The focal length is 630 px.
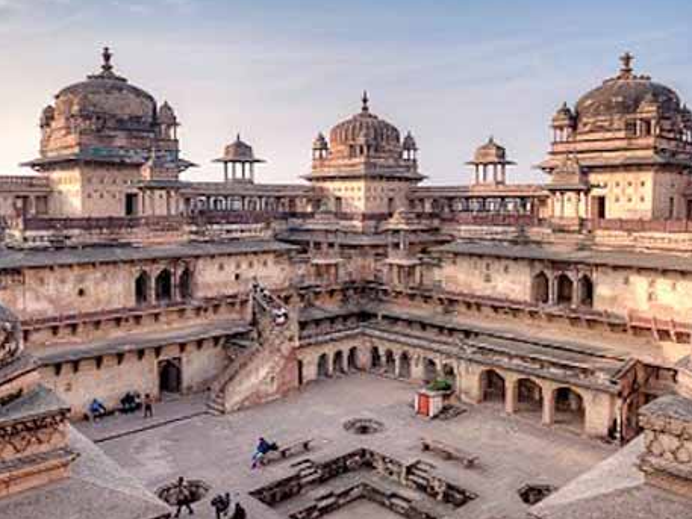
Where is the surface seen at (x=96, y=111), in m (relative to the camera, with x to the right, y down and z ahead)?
(-14.94, -8.89, 37.96)

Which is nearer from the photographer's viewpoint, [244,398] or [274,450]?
[274,450]

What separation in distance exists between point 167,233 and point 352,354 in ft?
39.8

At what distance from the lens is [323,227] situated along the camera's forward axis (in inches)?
1713

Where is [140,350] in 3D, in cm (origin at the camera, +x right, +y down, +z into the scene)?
(-936, 413, 2907)

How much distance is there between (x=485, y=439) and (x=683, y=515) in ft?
53.0

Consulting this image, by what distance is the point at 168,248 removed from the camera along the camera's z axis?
33375 millimetres

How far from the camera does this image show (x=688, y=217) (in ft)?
122

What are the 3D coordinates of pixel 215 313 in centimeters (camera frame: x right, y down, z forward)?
(-695, 291, 3402)

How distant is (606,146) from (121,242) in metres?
27.8

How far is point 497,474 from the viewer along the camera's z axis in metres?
21.9

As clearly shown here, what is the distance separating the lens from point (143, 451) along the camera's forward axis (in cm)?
2404

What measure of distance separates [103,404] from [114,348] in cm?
261

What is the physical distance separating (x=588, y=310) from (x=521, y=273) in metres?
4.21

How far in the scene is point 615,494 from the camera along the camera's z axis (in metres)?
9.88

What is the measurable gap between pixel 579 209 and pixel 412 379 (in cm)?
1291

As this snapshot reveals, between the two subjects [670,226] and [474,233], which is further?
[474,233]

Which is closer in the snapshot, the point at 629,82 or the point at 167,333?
the point at 167,333

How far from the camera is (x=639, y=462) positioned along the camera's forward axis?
1000 cm

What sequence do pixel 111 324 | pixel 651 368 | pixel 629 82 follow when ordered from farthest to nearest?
pixel 629 82 → pixel 111 324 → pixel 651 368

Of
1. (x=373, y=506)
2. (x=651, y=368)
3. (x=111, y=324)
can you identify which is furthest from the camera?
(x=111, y=324)

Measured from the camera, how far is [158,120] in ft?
141

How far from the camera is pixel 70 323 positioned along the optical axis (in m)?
28.4
